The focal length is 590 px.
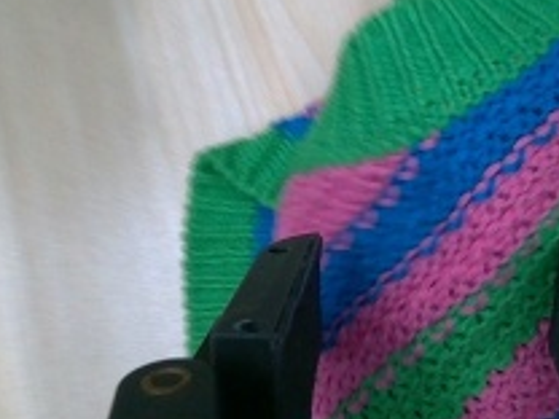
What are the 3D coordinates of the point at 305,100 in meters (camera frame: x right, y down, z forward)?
(0.007, -0.026, 0.144)

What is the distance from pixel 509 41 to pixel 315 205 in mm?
51

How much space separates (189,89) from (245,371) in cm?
9.8

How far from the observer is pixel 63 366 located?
0.147 meters

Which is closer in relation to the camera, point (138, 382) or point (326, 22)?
point (138, 382)

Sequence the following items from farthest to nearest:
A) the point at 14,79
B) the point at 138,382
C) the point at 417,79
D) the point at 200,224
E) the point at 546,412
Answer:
the point at 14,79 → the point at 200,224 → the point at 417,79 → the point at 546,412 → the point at 138,382

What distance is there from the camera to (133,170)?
5.98 inches

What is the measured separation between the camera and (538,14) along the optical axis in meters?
0.112

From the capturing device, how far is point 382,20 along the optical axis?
0.126m

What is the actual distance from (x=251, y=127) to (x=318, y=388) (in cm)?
6.7

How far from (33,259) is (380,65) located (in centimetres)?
9.6

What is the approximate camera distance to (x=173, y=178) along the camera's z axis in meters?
0.149

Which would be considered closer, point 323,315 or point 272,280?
point 272,280

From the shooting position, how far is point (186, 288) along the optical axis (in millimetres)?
138

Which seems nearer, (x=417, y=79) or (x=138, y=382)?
(x=138, y=382)

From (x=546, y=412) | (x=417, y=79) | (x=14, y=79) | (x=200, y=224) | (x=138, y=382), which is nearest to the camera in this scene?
(x=138, y=382)

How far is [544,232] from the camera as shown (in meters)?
0.098

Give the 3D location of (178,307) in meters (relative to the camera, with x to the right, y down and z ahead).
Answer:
(-0.023, 0.023, 0.142)

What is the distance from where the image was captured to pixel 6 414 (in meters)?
0.148

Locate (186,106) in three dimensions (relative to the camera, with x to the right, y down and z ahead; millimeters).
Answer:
(-22, -25, 152)

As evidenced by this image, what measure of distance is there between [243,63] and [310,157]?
0.041 metres

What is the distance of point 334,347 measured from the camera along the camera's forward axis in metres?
0.107

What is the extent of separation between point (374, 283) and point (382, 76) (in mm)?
44
